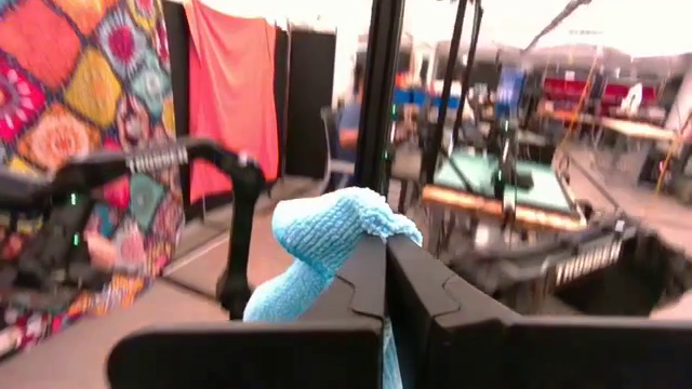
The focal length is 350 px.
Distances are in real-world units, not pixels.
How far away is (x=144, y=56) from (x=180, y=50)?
0.401 meters

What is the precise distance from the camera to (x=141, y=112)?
225.4 centimetres

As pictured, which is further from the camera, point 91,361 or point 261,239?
point 261,239

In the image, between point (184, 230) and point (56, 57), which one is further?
point (184, 230)

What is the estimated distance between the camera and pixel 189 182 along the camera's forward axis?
2.860 meters

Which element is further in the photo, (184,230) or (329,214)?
(184,230)

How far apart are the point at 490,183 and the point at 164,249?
7.688 ft

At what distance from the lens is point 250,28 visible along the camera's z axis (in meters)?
3.168

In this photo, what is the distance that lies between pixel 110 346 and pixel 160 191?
110.3 cm

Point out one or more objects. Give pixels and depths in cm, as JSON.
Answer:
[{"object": "blue towel", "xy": [325, 249], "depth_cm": 11.3}]

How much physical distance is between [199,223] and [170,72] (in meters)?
1.425

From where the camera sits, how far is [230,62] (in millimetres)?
2975

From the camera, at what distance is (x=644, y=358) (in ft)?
0.113

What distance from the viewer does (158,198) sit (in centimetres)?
252.7

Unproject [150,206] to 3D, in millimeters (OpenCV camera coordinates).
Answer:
(-1377, 87, 2461)

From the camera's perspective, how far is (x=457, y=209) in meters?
1.920

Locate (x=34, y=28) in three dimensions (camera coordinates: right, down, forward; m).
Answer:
(-1.432, -0.764, 1.595)

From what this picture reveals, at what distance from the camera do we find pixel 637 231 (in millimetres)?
379
